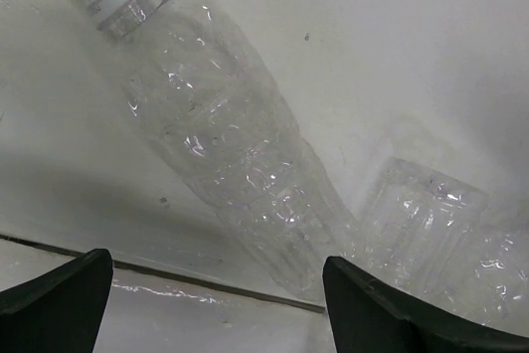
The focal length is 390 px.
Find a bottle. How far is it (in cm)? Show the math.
Position in the image: (209, 108)
Edge pixels: (163, 158), (275, 83)
Size in pixels = √((275 − 163)² + (158 − 83)²) = 135 px
Physical size ≈ 7.7 cm
Distance from the camera = focal length × physical size / size in pixels = 390 × 7.7 / 135 = 22.2 cm
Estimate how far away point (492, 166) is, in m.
0.334
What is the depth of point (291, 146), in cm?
24.4
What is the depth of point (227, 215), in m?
0.247
